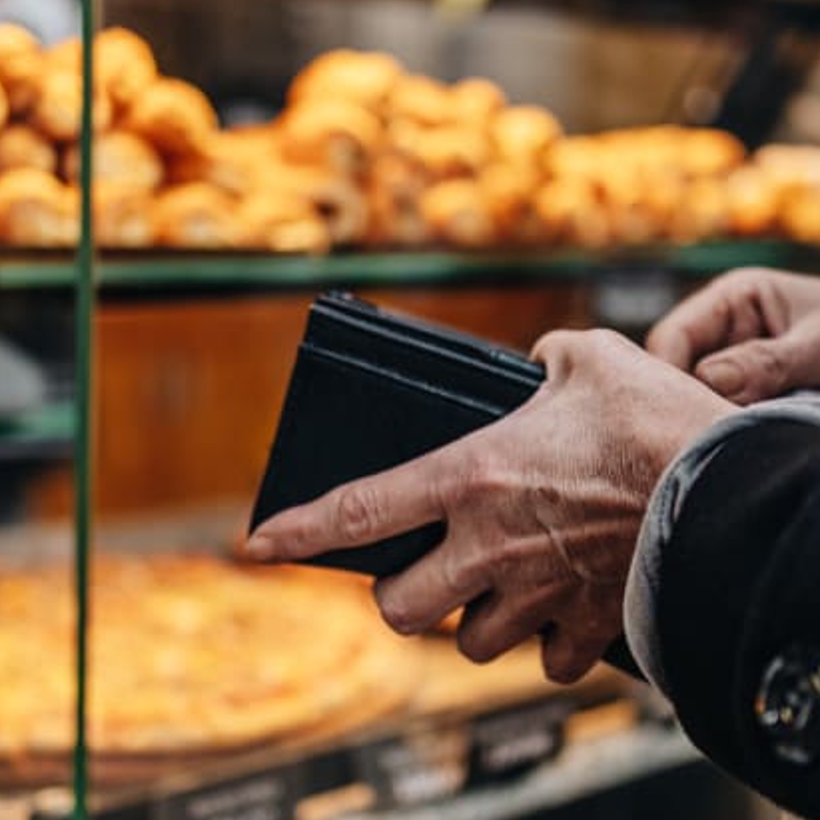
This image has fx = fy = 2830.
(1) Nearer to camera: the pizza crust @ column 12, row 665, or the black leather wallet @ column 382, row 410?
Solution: the black leather wallet
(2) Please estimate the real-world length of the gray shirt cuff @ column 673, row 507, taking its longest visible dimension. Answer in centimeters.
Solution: 11.4 centimeters
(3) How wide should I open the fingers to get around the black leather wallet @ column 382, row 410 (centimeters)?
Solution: 10.8 centimeters
